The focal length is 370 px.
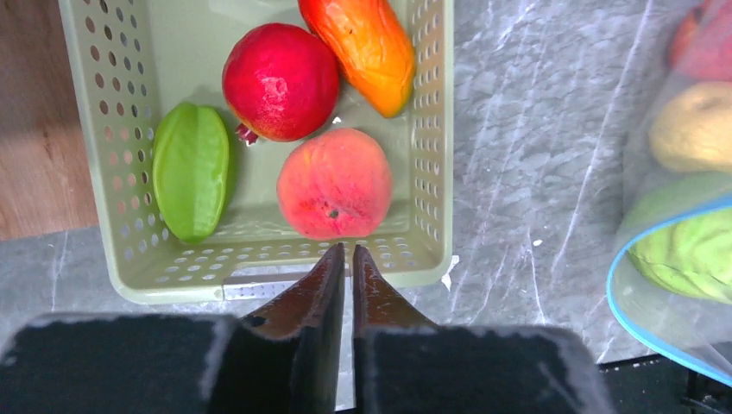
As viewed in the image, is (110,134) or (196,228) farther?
(196,228)

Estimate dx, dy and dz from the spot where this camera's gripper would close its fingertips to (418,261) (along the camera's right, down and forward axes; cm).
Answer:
(4.2, 1.8, 10.2)

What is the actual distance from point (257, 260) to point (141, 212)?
0.083 metres

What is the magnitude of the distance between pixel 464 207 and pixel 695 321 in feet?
0.877

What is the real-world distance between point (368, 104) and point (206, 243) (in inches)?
6.71

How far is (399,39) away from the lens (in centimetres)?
24.7

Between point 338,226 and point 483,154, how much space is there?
0.145m

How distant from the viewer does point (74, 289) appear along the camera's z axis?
0.303 metres

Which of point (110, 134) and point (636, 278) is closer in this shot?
point (110, 134)

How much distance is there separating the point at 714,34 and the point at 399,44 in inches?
10.00

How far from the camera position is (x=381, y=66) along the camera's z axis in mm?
248

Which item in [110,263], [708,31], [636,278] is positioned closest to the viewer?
[110,263]

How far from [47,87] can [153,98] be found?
0.073 metres

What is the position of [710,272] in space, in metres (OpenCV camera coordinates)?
(0.215, 0.040, 0.230)

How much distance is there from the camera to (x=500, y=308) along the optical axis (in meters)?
0.341

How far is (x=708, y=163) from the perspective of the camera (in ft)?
0.878

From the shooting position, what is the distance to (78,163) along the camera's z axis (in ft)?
0.897

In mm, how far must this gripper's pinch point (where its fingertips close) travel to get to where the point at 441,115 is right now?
119

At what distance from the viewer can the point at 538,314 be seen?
1.133 feet

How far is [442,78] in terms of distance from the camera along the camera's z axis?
0.722 ft

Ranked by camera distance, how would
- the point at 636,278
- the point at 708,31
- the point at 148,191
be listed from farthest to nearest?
the point at 636,278 > the point at 708,31 > the point at 148,191

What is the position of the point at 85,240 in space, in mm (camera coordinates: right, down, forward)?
(-225, 25, 296)

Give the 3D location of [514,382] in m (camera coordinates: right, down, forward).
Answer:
(0.012, 0.014, 0.031)

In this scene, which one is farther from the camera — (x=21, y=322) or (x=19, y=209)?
(x=21, y=322)

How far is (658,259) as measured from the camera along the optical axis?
0.830ft

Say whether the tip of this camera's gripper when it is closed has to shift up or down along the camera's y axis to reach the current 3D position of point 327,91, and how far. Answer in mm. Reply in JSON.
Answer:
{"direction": "up", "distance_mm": 93}

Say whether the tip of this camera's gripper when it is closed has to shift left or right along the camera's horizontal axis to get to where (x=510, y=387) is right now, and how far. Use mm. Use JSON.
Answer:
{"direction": "right", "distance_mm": 18}
